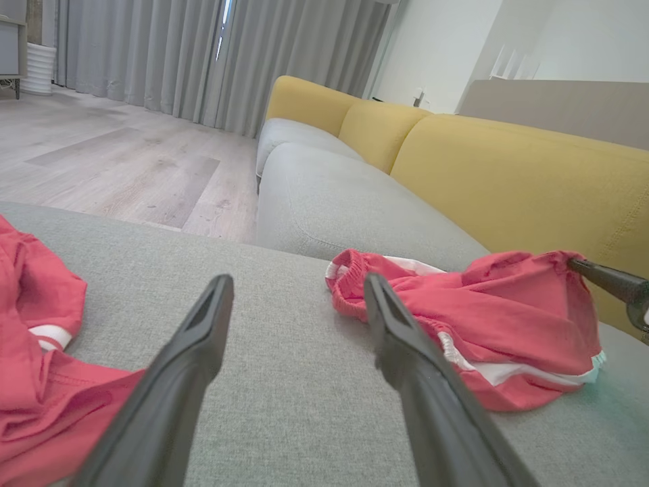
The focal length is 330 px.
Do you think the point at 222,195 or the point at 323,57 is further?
the point at 323,57

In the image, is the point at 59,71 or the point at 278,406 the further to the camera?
the point at 59,71

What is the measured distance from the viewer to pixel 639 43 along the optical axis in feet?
4.18

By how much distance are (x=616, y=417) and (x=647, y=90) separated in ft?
3.58

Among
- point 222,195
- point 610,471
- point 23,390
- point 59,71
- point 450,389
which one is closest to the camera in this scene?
point 450,389

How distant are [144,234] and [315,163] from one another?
835mm

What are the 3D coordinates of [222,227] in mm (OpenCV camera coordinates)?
(-408, -63, 1295)

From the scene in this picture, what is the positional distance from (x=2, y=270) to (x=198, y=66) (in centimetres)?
356.3

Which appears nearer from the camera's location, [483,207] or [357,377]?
[357,377]

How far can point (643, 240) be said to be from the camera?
0.67 meters

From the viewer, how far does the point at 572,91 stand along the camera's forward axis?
1210 millimetres

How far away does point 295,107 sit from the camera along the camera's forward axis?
2.65 m

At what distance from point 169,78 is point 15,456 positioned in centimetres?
370.3

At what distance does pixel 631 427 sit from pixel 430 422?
374mm

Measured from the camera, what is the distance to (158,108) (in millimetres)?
3207

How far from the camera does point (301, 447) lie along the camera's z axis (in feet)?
0.60

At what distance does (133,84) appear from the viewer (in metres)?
3.08

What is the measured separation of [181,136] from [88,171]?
1.27 m

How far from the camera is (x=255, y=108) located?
3371 millimetres

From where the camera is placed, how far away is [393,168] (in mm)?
1690

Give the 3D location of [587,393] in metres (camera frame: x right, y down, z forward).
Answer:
(0.256, 0.146, 0.327)

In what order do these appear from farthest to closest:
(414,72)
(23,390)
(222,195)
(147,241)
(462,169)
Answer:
(414,72) → (222,195) → (462,169) → (147,241) → (23,390)

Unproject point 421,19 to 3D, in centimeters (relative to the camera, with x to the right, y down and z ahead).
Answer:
(70.6, -164.2, 251.8)
